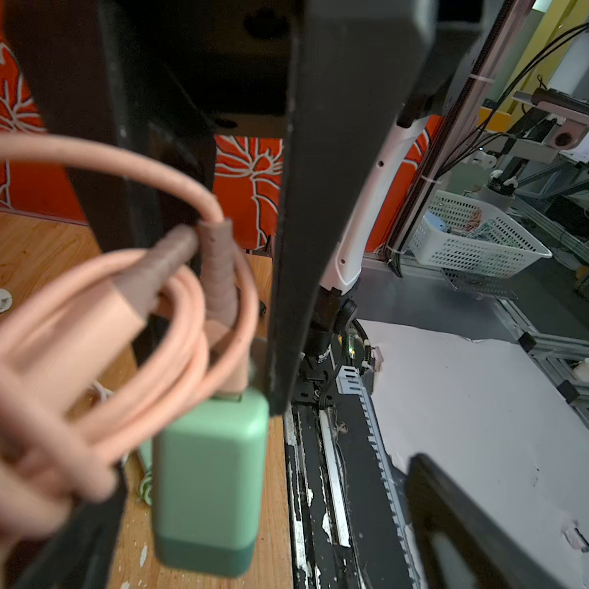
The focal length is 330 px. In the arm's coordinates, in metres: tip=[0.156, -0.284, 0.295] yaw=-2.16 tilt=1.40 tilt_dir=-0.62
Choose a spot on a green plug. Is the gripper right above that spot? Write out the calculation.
Green plug: at (210, 479)
Where the gripper would land: (263, 474)
Gap right in the picture ~ -0.014 m
Gap up in the picture ~ -0.012 m
Picture right, in the arm's axes = (cos(yaw), sin(yaw)) = (cos(-2.16), sin(-2.16)) = (-0.556, -0.831)
Picture up, in the arm's axes = (-sin(yaw), cos(yaw)) = (0.831, -0.556)
Move = gap right * picture right + gap up * picture up = -0.014 * (-0.556, -0.831) + (-0.012) * (0.831, -0.556) = (-0.002, 0.018) m
New position = tip + move = (0.156, -0.284) + (-0.002, 0.018) = (0.154, -0.266) m
Distance to move = sqrt((-0.002)**2 + 0.018**2) = 0.018 m
Lined up (within 0.02 m)? 0.018 < 0.02, so yes
